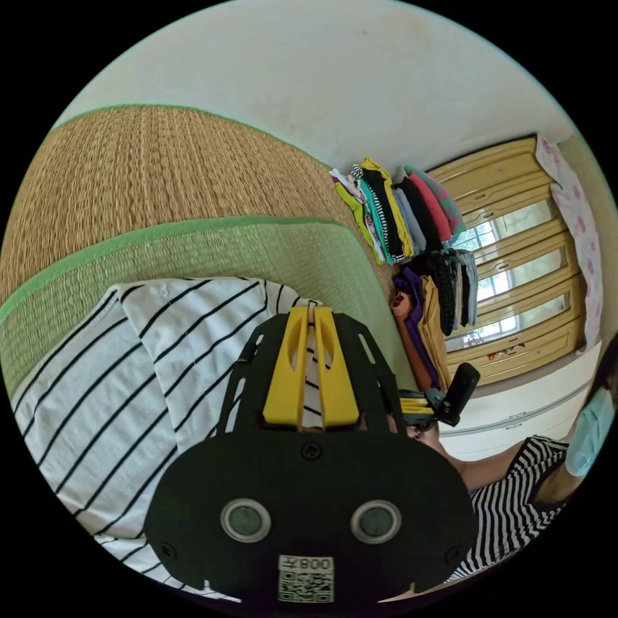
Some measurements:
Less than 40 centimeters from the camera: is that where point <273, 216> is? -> Yes
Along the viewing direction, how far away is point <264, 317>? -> That's 19.8 centimeters.
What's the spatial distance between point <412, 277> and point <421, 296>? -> Somewhere around 12.4 centimeters.
